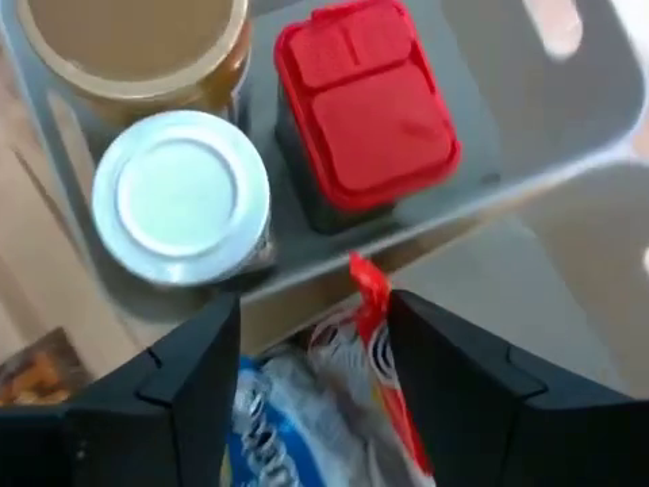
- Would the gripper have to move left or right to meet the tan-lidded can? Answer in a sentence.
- That's left.
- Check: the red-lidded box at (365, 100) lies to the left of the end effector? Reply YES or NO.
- NO.
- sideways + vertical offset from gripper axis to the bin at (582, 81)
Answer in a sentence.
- Translate 4 inches right and 2 inches up.
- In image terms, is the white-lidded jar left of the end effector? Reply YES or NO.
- YES.
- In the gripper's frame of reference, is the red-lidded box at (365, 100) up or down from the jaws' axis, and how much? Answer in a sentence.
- Move 2 inches up.
